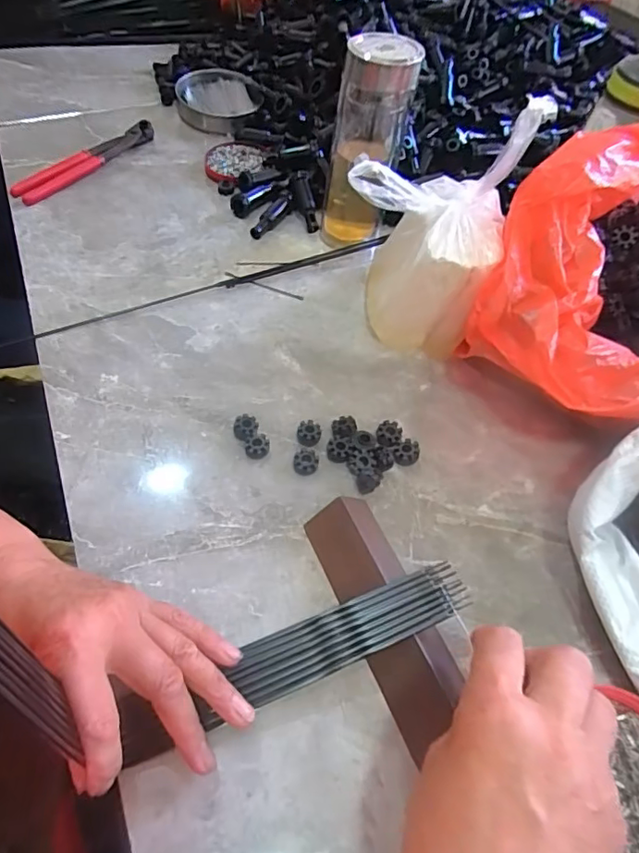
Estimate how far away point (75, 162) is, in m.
0.637
